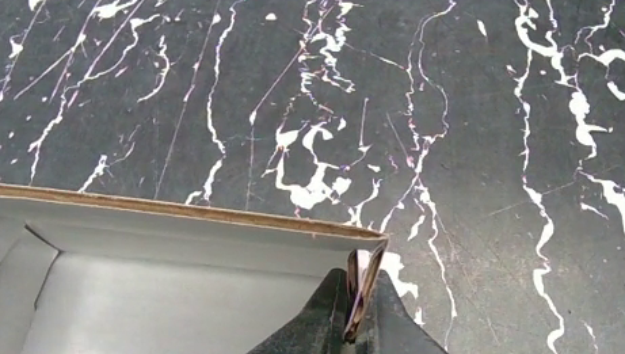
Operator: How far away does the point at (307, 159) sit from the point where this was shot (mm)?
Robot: about 250 millimeters
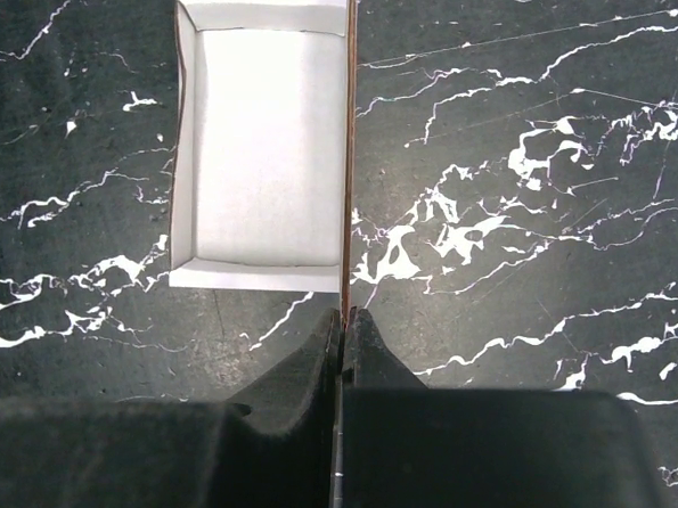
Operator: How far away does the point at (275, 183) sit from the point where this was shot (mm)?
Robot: about 250 millimeters
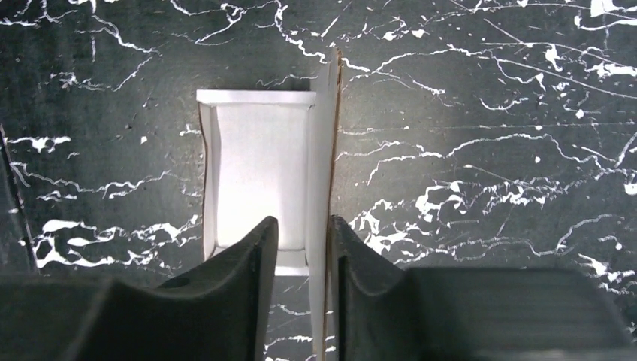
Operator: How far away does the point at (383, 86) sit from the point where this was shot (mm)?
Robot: about 247 millimeters
